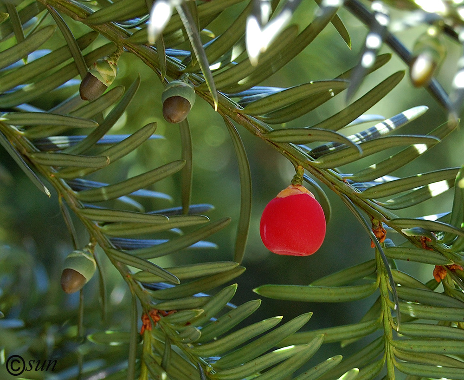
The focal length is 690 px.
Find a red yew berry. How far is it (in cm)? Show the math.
Pixel: (293, 222)
Opposite edges: (286, 254), (301, 185)
Span in pixels = sqrt((301 - 286)^2 + (254 - 185)^2) = 71 px
Physical span: about 1.1 cm
Depth = focal length * physical span / span in pixels = 690 * 1.1 / 71 = 10.7 cm
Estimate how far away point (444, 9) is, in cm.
7.6
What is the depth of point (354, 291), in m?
0.118
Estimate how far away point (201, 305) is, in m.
0.122
